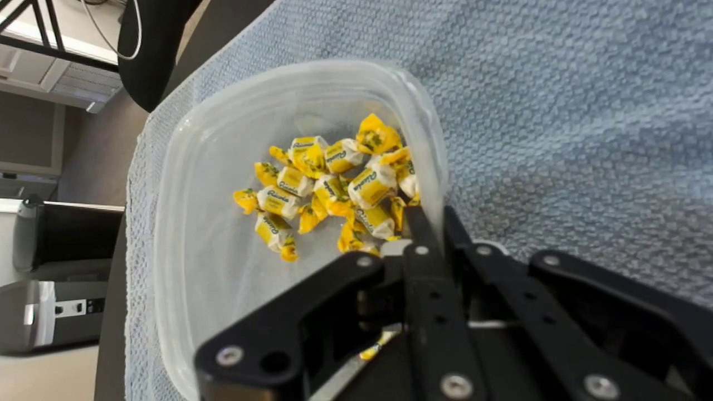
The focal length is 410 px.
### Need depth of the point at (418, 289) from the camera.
It's roughly 10.1 centimetres from the lens.

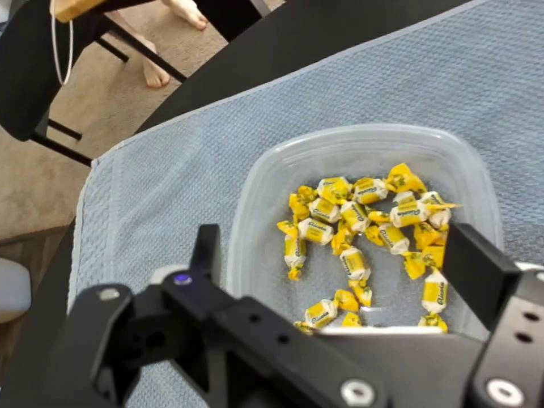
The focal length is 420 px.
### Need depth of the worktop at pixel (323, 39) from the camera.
It's roughly 39.4 centimetres from the lens.

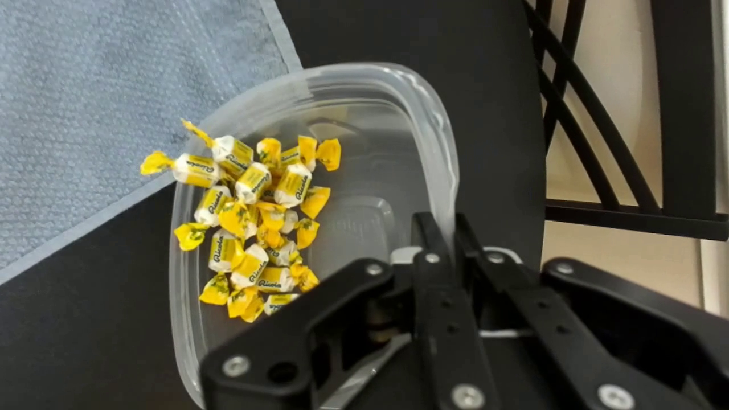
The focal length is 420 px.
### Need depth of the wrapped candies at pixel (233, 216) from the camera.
It's roughly 21.1 centimetres from the lens.

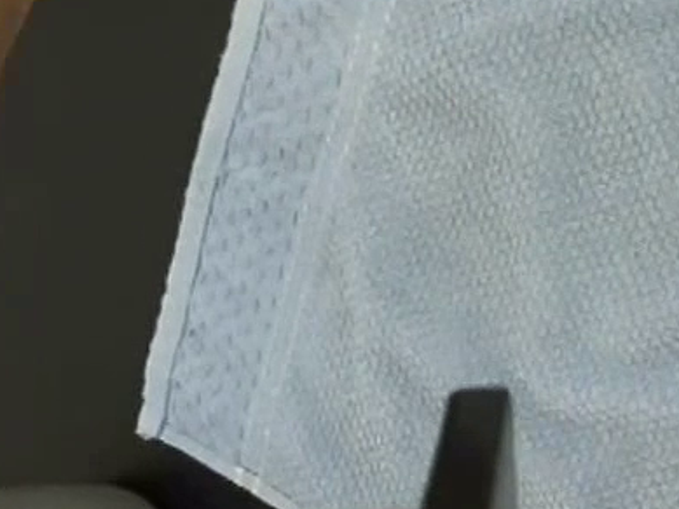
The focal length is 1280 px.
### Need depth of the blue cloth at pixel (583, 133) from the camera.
It's roughly 42.2 centimetres from the lens.

